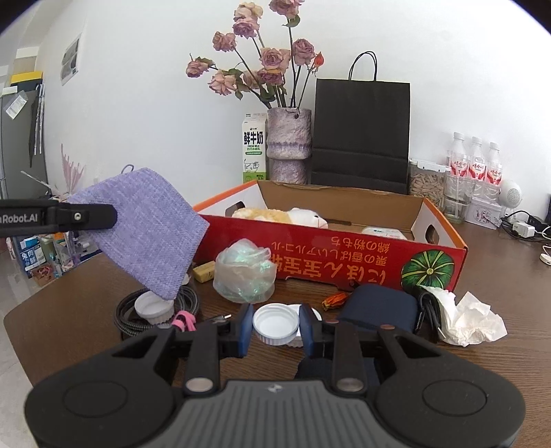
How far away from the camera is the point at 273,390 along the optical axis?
54 mm

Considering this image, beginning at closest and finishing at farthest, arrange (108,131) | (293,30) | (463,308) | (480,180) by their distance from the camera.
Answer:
(463,308) < (480,180) < (293,30) < (108,131)

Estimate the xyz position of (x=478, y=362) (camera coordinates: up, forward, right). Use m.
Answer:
(-0.103, 0.162, 0.185)

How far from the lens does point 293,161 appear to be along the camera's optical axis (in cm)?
68.8

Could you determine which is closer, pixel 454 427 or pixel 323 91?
pixel 454 427

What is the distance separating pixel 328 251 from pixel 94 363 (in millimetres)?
233

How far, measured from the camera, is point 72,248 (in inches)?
52.48

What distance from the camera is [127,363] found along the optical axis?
0.190 ft

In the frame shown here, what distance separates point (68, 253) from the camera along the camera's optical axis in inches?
53.02

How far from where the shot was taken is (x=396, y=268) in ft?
0.793

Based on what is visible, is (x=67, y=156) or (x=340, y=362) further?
(x=67, y=156)

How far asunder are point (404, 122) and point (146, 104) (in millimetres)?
1065

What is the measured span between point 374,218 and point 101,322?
455mm

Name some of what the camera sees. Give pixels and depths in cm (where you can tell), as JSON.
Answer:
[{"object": "navy pouch", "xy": [379, 307], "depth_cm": 20.4}, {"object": "vase", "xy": [288, 145], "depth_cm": 65.9}, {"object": "plush toy", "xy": [276, 215]}, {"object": "coiled braided cable", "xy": [126, 319]}, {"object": "red cardboard box", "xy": [344, 255], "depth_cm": 25.5}, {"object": "small white cap", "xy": [276, 321]}]

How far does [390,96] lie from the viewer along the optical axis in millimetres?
506

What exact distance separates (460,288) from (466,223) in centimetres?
36.0

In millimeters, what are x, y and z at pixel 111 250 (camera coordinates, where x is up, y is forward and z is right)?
(-1, 174, -132)

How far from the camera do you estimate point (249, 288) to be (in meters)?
0.241
